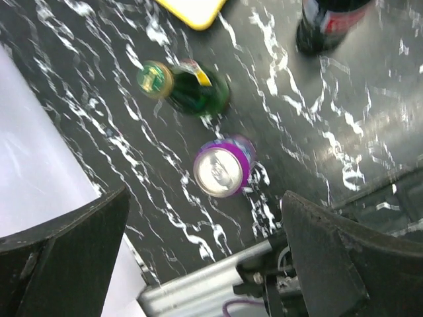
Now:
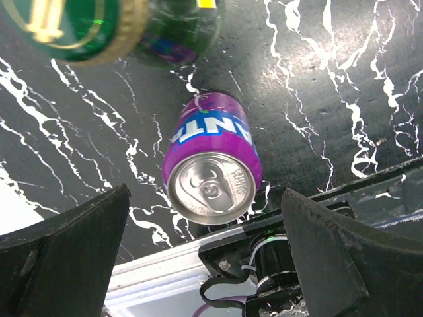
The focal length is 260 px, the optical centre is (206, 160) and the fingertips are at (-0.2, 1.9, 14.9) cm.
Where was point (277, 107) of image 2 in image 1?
[275, 141]
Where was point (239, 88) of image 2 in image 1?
[247, 130]
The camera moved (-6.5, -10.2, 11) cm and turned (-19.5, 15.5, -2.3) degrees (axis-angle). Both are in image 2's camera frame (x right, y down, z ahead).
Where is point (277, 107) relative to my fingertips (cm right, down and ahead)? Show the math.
Same point in image 1: (275, 141)
Lens distortion: small
Without the rotation = (275, 141) rotated by (19.5, -15.5, 2.3) degrees = (208, 50)
Disparity in x = 208 - 277 = -69 px
Pixels from centre = 208 - 206 = 2 px
Depth = (focal length * move right - pixels from centre * move ahead) / disparity = (260 * (-6.5) - 2 * 11) / (-69) = (-1690 - 22) / (-69) = -1712 / (-69) = 24.8 cm
Right of the camera = (x - centre x) * depth / focal length = (277 - 206) * 24.8 / 260 = 6.8 cm
Down from the camera = (y - centre y) * depth / focal length = (107 - 160) * 24.8 / 260 = -5.1 cm
Offset = (right, down, depth) - fingertips = (6.8, -5.1, 24.8) - (-0.2, 1.9, 14.9) = (7.0, -7.0, 9.9) cm
Between the fingers? no
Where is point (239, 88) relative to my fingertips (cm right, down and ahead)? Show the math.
Same point in image 1: (247, 130)
Lens distortion: small
Without the rotation = (247, 130) rotated by (19.5, -15.5, 2.3) degrees = (179, 33)
Disparity in x = 179 - 239 = -60 px
Pixels from centre = 179 - 206 = -27 px
Depth = (focal length * move right - pixels from centre * move ahead) / disparity = (260 * (-6.5) - (-27) * 11) / (-60) = (-1690 - (-297)) / (-60) = -1393 / (-60) = 23.2 cm
Right of the camera = (x - centre x) * depth / focal length = (239 - 206) * 23.2 / 260 = 2.9 cm
Down from the camera = (y - centre y) * depth / focal length = (88 - 160) * 23.2 / 260 = -6.4 cm
Offset = (right, down, depth) - fingertips = (2.9, -6.4, 23.2) - (-0.2, 1.9, 14.9) = (3.1, -8.3, 8.3) cm
Between the fingers? no
